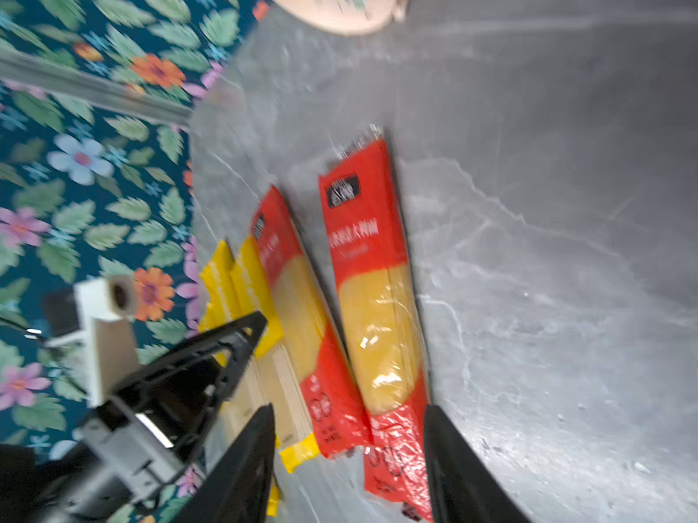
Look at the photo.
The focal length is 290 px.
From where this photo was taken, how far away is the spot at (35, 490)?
19.3 cm

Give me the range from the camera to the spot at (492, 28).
20.4 cm

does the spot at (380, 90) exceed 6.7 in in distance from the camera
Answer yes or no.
yes

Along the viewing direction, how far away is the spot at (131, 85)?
57.5 cm

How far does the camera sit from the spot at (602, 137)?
16.6 cm

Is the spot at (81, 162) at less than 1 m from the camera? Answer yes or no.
yes

